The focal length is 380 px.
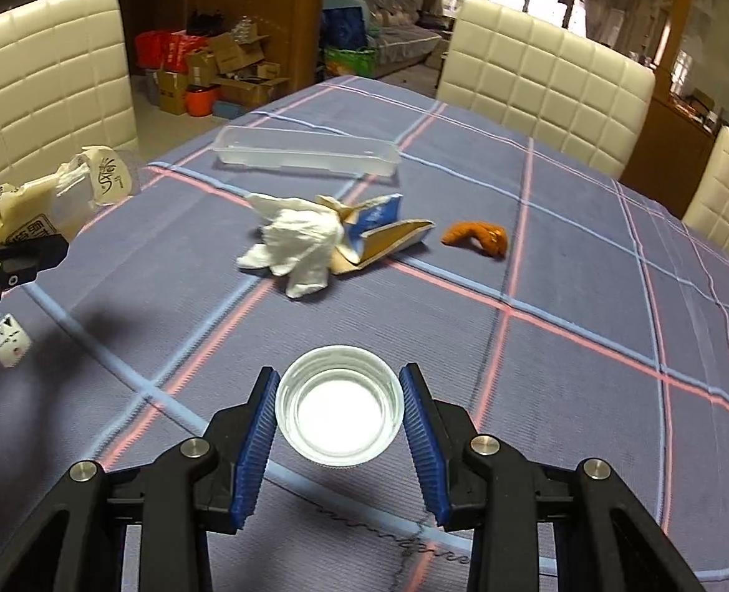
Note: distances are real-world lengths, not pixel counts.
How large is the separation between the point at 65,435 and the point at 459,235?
0.29m

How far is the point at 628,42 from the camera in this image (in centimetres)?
310.3

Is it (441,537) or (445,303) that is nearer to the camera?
(441,537)

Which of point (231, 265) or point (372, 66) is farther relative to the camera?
point (372, 66)

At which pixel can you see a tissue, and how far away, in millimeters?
[296,244], 220 millimeters

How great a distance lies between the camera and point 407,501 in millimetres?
161

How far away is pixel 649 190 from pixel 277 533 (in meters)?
0.96

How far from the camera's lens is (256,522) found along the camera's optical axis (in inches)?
5.58

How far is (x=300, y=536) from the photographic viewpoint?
142mm

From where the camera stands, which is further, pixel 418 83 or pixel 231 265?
pixel 418 83

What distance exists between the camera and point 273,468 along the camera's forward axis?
16.1 centimetres

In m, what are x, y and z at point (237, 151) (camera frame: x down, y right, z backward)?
(-0.129, -0.112, -0.312)

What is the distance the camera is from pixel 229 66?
189.4 centimetres

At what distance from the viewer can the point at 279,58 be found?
1.97 metres

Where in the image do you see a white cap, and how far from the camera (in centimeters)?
(338,410), 12.5 centimeters

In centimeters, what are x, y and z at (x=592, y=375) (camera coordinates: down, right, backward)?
(5.6, 15.9, -22.9)

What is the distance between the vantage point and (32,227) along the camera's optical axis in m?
0.12

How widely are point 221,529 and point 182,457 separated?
0.71 inches

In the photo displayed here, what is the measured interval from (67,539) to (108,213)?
286 millimetres
